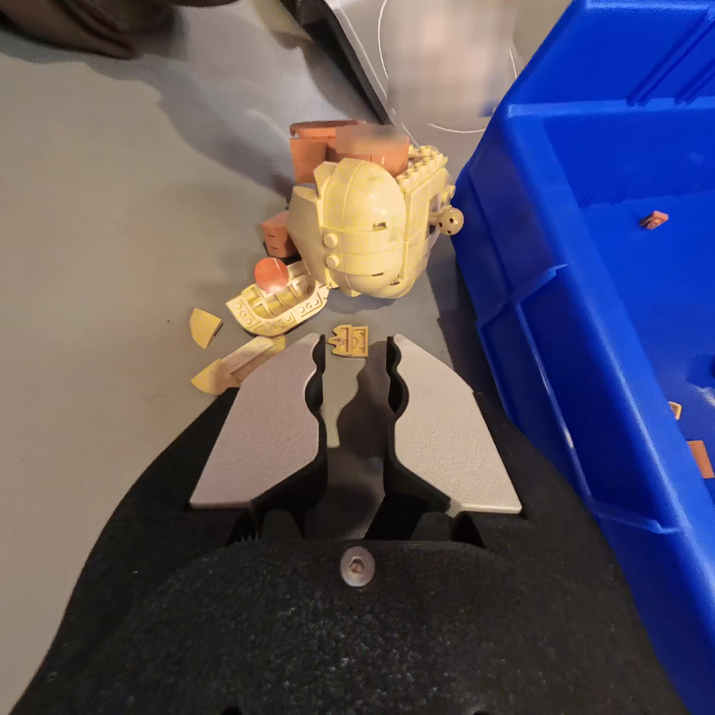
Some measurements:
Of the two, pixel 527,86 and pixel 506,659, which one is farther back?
Pixel 527,86.
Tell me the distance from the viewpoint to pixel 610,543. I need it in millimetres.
95 mm.
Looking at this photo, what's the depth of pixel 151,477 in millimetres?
67 mm.
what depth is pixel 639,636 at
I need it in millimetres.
47 mm.
